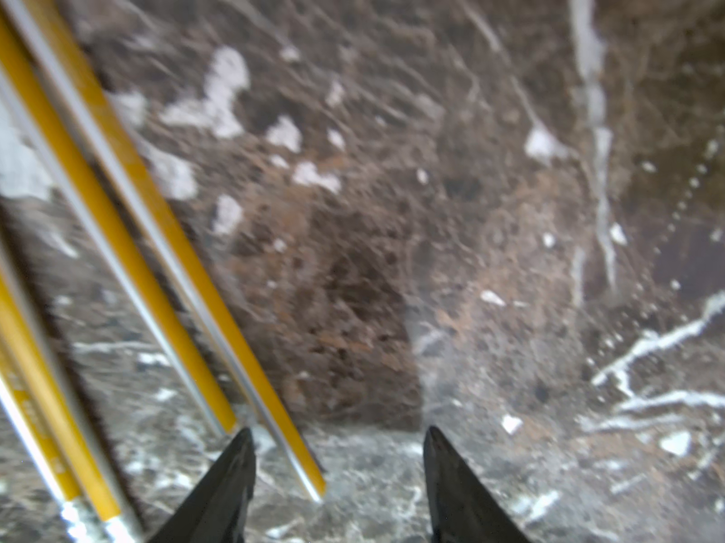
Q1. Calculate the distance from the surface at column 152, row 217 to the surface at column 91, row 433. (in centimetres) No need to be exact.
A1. About 6 cm apart.

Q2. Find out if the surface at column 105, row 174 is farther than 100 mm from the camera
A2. no

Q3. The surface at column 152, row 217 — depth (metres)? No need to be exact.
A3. 0.07 m, roughly.

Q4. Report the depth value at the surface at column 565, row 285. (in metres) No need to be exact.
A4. 0.09 m from the camera.

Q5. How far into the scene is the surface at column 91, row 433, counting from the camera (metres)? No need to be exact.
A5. 0.08 m, roughly.

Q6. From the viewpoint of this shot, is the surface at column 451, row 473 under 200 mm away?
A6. yes

